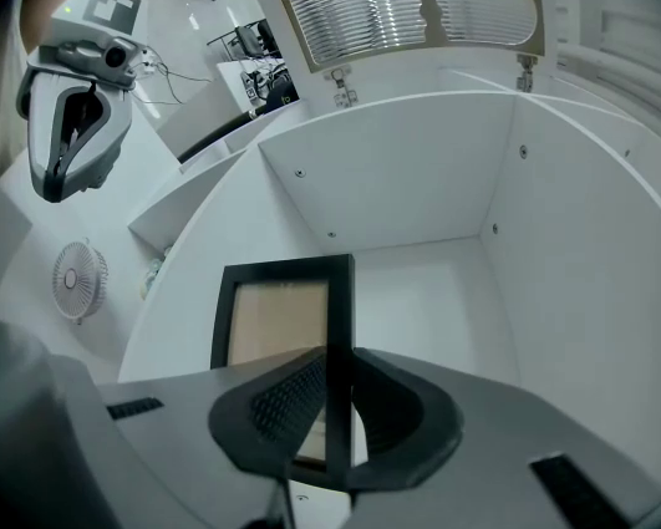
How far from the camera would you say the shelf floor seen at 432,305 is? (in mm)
262 millimeters from the camera.
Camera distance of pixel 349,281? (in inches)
Somewhere near 4.8 inches.
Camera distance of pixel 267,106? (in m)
Approximately 0.551 meters.
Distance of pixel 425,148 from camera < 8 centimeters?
no
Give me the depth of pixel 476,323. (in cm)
Depth: 22.3 centimeters.
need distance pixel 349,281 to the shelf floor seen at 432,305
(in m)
It's about 0.207 meters.
